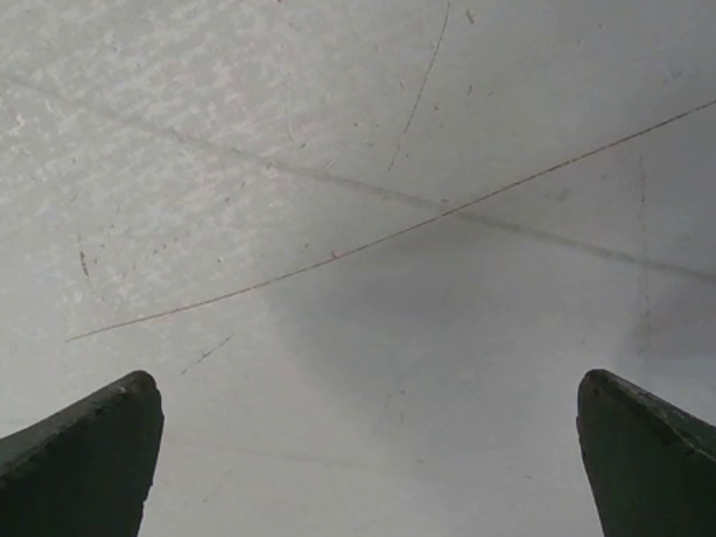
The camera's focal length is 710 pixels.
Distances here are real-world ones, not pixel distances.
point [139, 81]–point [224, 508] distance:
4.9 in.
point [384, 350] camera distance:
6.7 in.
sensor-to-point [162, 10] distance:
5.9 in.
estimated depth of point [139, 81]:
6.2 in.
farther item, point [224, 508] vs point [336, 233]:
Point [224, 508].
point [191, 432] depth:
7.8 in.
